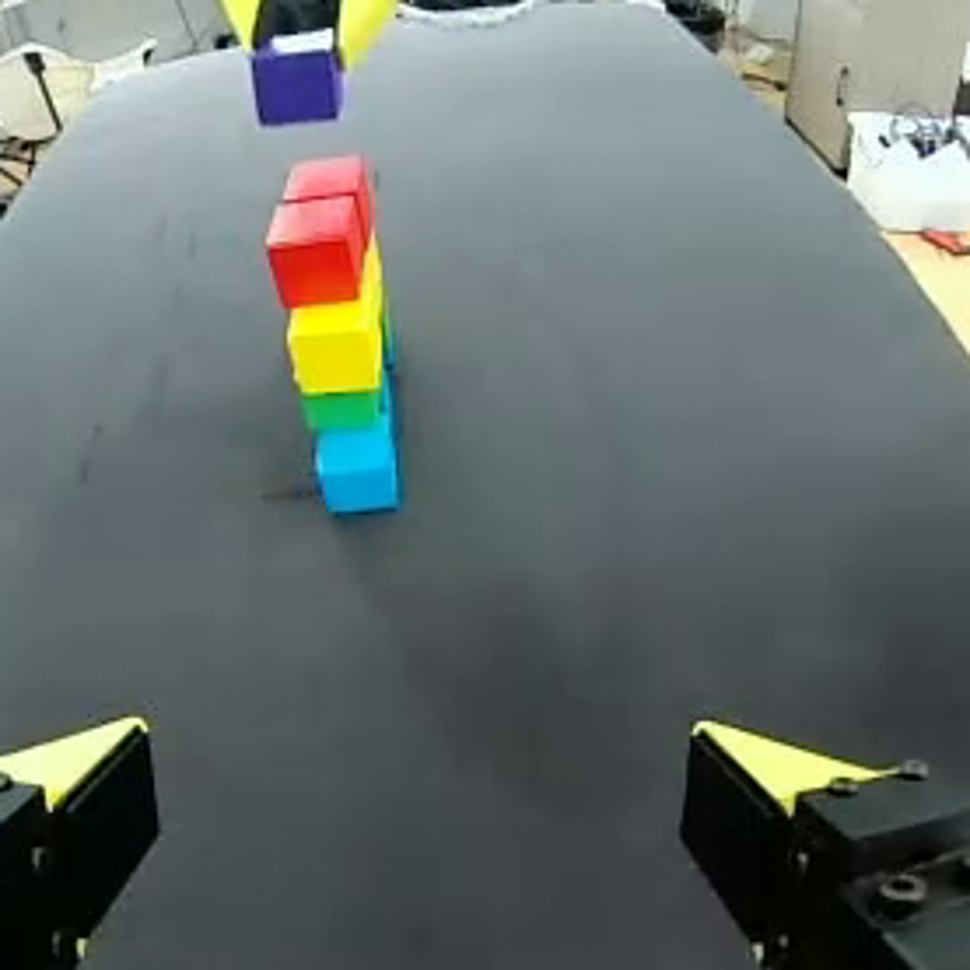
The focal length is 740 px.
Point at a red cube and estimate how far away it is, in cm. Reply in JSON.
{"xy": [316, 239], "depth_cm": 25.1}
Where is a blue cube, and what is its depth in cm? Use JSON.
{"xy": [355, 463], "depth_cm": 30.1}
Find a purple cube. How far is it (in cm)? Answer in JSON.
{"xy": [299, 78], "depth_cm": 24.8}
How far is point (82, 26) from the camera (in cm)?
269.3
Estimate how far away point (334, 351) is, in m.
0.271
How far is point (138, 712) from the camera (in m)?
0.271
